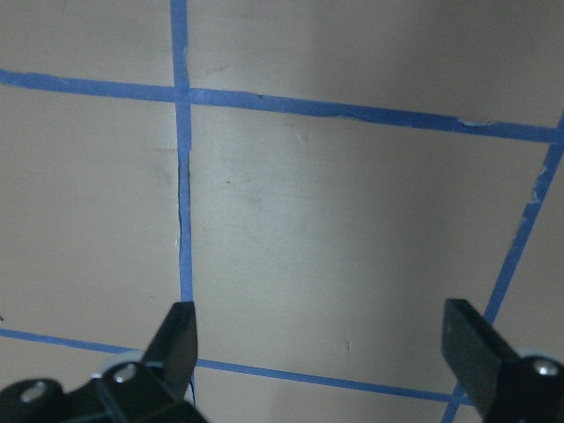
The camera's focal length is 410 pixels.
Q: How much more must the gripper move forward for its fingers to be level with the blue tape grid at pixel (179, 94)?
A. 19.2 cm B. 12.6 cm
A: B
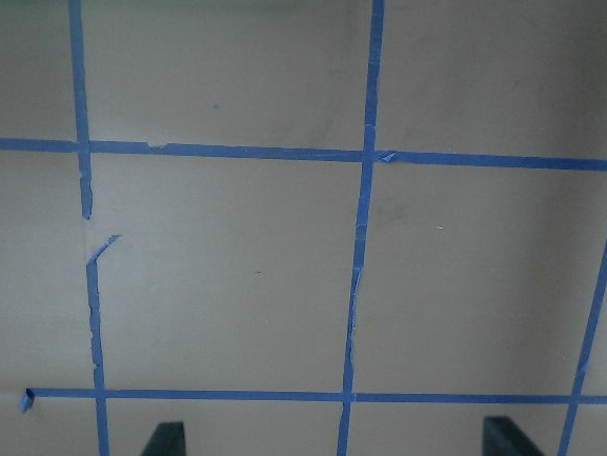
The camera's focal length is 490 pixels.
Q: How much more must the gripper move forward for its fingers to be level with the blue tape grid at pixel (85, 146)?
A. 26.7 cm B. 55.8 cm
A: A
